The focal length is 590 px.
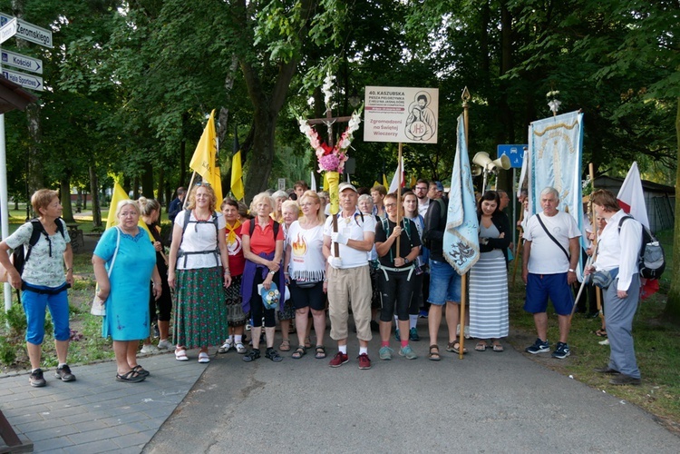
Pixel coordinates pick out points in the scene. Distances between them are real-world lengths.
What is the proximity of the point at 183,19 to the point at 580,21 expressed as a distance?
858 cm

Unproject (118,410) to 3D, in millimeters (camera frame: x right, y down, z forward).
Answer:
(-1833, 1518, 4891)

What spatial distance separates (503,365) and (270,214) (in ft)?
10.2

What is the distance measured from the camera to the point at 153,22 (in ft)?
46.9

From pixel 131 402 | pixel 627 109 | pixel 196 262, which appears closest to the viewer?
pixel 131 402

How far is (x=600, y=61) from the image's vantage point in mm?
9039

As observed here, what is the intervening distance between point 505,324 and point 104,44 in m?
12.1

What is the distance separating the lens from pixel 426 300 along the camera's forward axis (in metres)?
8.50

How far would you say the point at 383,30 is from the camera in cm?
2125

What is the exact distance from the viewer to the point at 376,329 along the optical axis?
8.02 meters

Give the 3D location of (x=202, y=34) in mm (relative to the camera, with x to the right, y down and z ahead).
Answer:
(-3148, -4395, 13555)

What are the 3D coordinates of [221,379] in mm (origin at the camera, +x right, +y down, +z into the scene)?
(-1157, 1493, 5781)

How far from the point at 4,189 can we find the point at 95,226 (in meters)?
25.1

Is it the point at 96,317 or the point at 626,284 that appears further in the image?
the point at 96,317

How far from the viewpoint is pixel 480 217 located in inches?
271

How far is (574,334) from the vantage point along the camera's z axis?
773cm

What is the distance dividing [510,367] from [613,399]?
120 centimetres

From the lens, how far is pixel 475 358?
6574 millimetres

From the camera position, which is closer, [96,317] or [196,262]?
[196,262]

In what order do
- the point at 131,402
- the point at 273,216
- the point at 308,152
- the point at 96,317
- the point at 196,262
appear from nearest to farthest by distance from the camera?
the point at 131,402 → the point at 196,262 → the point at 273,216 → the point at 96,317 → the point at 308,152

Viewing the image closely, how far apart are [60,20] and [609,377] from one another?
1608 centimetres

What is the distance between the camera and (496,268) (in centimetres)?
684

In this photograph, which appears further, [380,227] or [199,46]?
[199,46]
